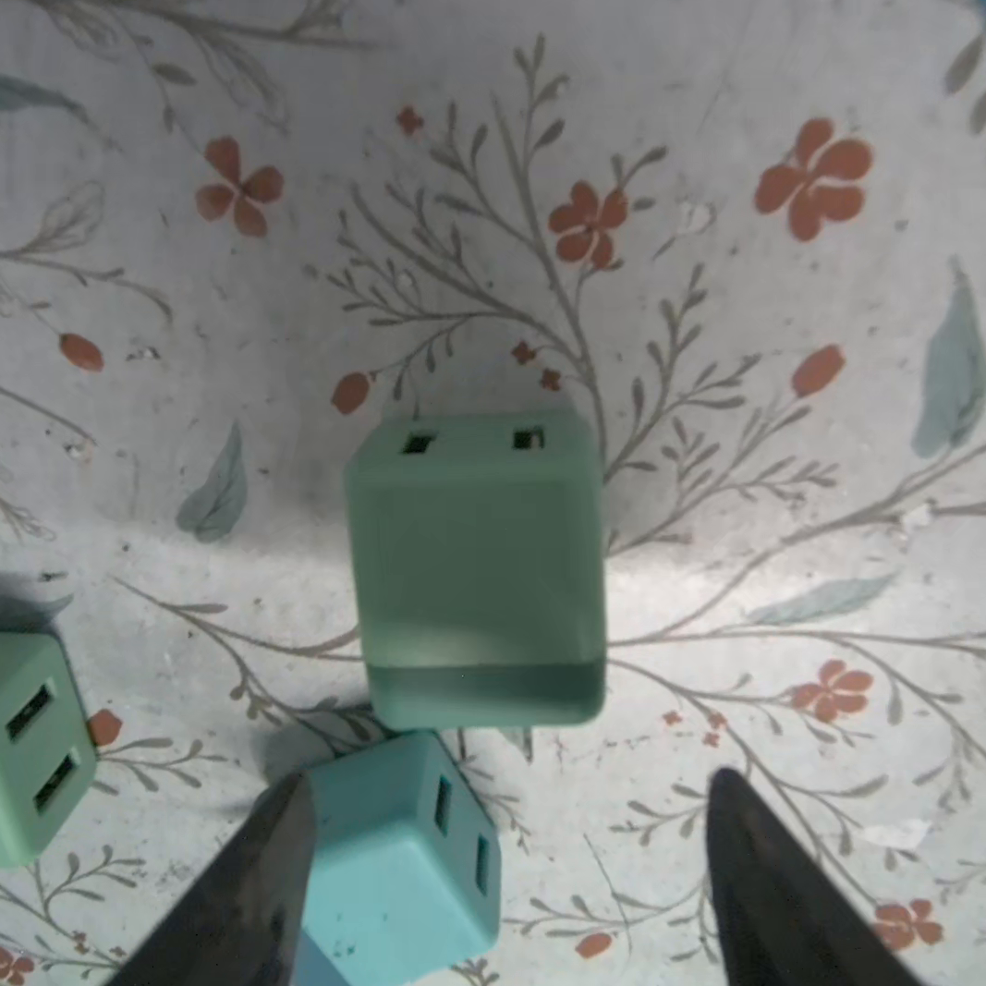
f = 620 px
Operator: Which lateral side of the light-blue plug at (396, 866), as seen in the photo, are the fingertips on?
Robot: Right
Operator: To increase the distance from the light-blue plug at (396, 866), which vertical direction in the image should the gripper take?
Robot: Up
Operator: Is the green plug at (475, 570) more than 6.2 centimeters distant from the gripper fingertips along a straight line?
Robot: No
